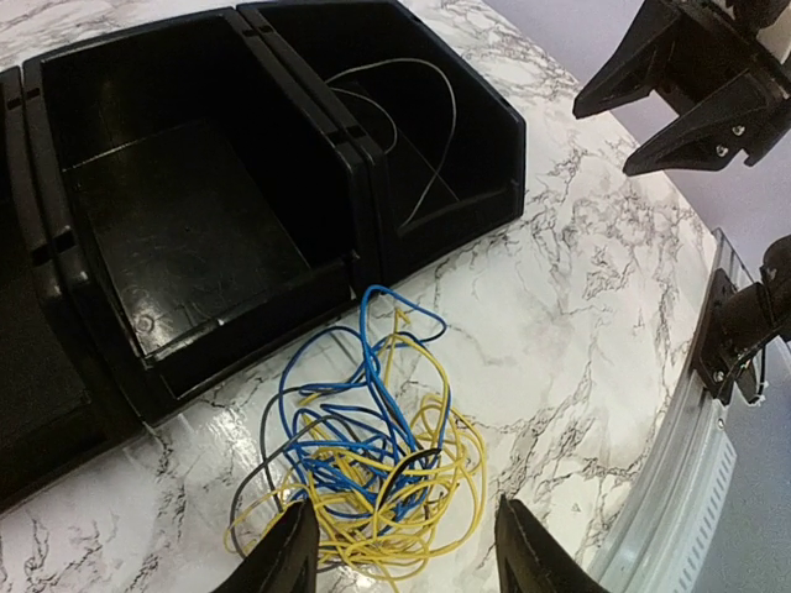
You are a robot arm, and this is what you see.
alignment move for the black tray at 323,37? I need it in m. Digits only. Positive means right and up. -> -0.055, +0.151
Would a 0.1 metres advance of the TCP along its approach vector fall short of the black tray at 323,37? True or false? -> true
